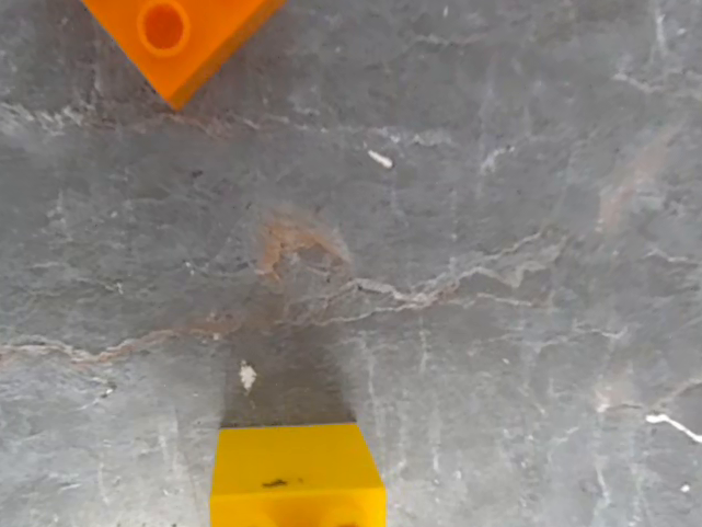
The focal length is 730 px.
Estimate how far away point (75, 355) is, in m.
0.160
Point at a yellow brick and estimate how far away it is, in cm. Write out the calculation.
Location: (298, 502)
Edges: (213, 491), (384, 491)
Apparent size = 384 - 213 = 171 px
True size: about 3.0 cm
Depth = focal length * true size / apparent size = 730 * 3.0 / 171 = 12.8 cm
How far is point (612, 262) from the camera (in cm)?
16.3
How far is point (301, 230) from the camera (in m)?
0.158
